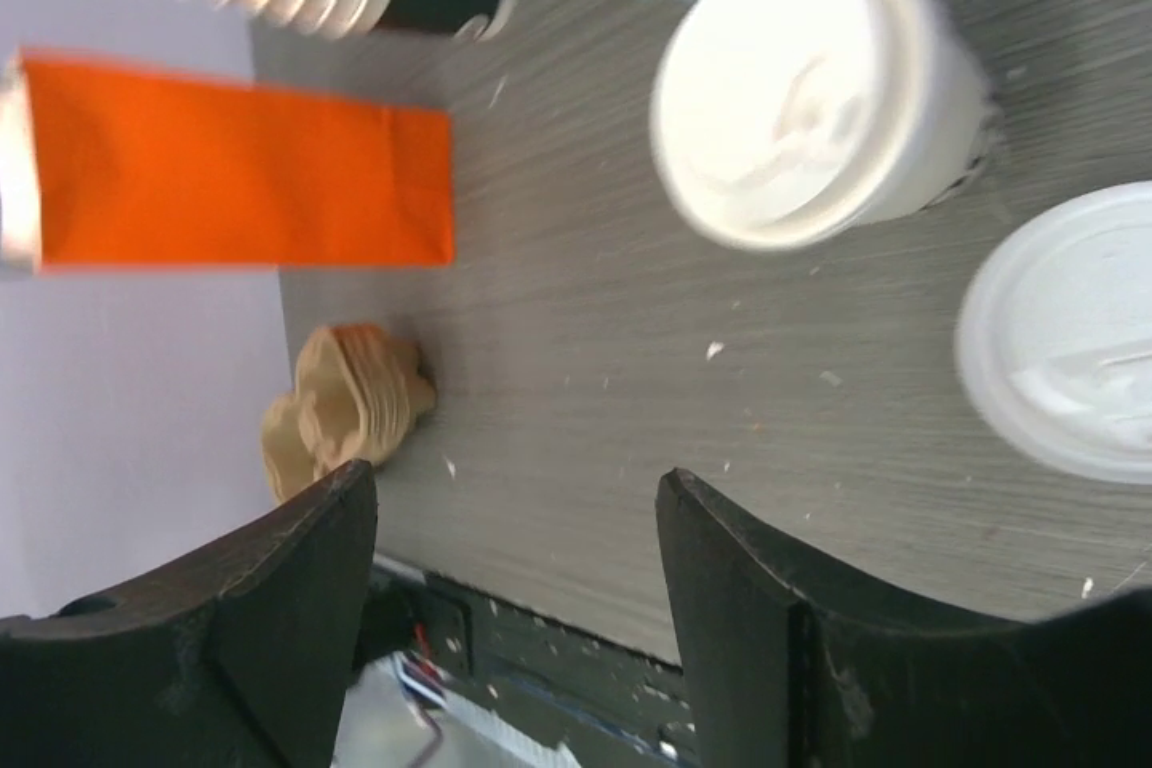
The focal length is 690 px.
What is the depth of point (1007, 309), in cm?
23.8
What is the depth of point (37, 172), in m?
0.353
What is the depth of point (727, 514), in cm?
10.9
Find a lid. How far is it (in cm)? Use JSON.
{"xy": [1087, 327], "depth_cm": 22.3}
